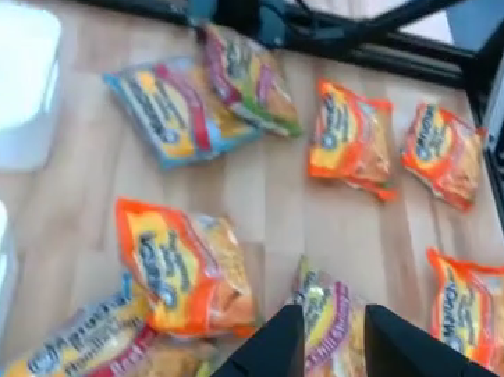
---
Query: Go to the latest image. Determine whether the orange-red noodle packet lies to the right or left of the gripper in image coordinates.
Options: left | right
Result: right
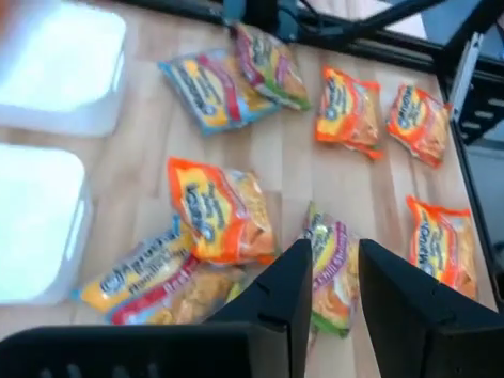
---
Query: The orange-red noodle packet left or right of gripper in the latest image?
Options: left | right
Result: right
